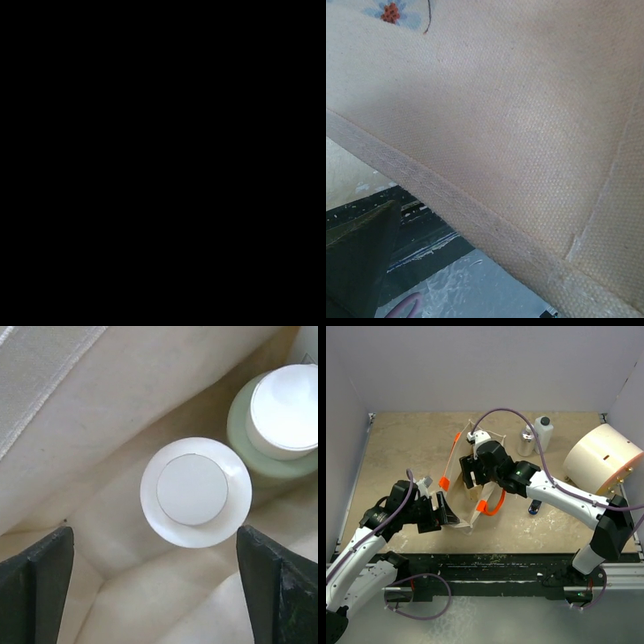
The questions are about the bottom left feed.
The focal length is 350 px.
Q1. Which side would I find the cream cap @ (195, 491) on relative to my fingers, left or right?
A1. right

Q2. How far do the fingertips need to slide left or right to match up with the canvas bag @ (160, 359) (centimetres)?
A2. right by 0.3 centimeters

